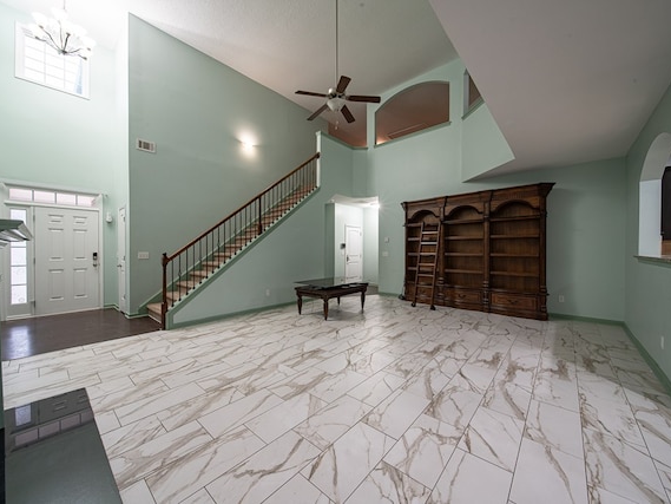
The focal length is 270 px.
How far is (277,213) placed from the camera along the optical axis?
258 inches

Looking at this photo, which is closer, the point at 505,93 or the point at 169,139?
the point at 505,93

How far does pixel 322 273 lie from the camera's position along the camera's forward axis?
22.1 feet

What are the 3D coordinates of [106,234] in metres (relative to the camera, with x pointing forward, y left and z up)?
(5.65, 4.85, 0.38)

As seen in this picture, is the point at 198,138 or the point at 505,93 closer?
the point at 505,93

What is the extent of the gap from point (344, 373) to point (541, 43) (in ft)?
10.5

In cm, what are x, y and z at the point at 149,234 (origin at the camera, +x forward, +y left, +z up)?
(512, 357, 34)

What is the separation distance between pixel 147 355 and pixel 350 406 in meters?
2.52

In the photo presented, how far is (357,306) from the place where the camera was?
5845 millimetres

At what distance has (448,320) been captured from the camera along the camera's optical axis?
473cm

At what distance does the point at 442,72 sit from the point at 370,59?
1.65 meters

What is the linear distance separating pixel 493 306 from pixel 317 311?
10.8 feet

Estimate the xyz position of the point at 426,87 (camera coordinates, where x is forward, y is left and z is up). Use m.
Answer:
(7.10, -2.32, 4.21)

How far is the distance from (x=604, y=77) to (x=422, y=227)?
3.84 meters

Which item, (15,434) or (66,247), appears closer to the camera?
(15,434)

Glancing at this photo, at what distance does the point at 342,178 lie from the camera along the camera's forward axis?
713 cm

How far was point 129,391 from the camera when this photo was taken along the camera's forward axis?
7.81 ft

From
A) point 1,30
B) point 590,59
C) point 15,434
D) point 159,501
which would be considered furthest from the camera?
point 1,30

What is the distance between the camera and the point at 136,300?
4958 mm

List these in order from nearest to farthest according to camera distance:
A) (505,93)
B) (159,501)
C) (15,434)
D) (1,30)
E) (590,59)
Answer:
(159,501) → (15,434) → (590,59) → (505,93) → (1,30)

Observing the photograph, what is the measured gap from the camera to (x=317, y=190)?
21.1 ft

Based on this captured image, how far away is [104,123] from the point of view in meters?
5.53

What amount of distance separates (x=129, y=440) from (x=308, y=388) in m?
1.31
